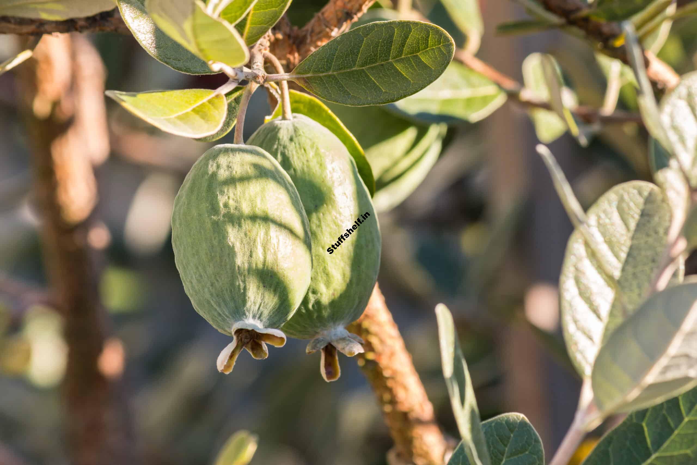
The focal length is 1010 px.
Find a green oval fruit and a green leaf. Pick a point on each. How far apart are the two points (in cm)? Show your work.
Green oval fruit: pixel (329, 233), depth ≈ 26.3 cm
Green leaf: pixel (610, 265), depth ≈ 28.8 cm
Offset in the image plane ≈ 8.0 cm
Depth offset = 28.8 - 26.3 = 2.5 cm
Straight-line distance = √(offset in the image plane² + depth offset²) = √(8.0² + 2.5²) = 8.4 cm
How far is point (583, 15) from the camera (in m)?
0.35
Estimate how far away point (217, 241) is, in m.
0.24
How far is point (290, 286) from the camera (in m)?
0.25
